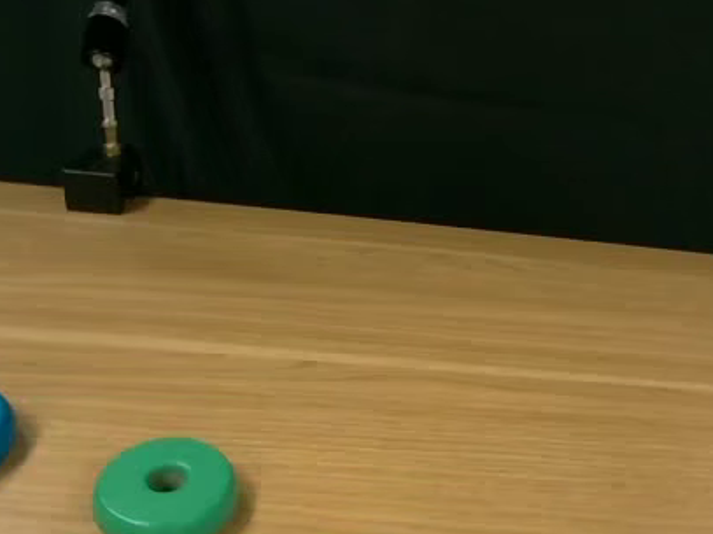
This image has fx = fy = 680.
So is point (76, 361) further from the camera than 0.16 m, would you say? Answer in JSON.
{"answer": true}
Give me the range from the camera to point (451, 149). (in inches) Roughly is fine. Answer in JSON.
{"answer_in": 28}
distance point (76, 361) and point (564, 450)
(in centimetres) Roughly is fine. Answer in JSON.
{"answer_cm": 28}
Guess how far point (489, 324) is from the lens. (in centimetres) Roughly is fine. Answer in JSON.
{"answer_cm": 47}
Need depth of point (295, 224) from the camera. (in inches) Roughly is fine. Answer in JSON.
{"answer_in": 24}
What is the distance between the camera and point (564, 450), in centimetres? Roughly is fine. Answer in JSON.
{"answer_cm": 35}
